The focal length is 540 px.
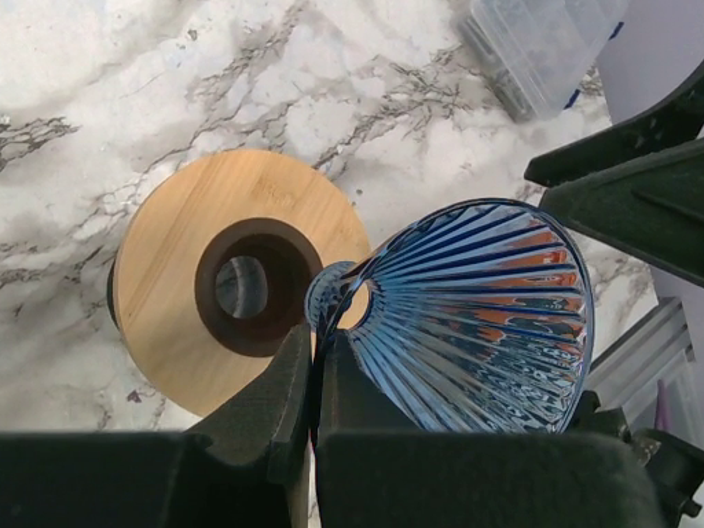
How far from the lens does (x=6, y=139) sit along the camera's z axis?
307 millimetres

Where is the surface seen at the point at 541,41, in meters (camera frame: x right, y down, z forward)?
(0.178, -0.209, 0.508)

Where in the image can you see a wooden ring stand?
(179, 305)

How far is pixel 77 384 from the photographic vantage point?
1.059ft

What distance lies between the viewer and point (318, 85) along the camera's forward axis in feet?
1.382

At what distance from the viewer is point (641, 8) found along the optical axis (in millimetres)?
594

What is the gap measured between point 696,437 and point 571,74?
1.719 ft

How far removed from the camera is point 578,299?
161mm

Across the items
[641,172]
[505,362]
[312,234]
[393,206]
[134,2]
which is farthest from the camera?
[393,206]

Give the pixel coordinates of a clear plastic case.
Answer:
[550, 17]

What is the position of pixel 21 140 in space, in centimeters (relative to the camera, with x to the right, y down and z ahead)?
(-19.3, -7.2, 31.1)

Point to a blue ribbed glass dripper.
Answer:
(494, 321)

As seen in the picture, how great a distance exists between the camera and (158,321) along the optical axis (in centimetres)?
21.0

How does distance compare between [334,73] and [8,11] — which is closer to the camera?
[8,11]

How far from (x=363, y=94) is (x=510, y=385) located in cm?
33.0

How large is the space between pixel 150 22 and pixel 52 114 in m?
0.090

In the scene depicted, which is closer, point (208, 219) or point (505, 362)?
point (505, 362)

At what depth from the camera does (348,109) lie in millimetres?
435

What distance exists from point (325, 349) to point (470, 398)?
0.226ft

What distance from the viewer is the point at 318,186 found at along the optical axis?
25.3cm
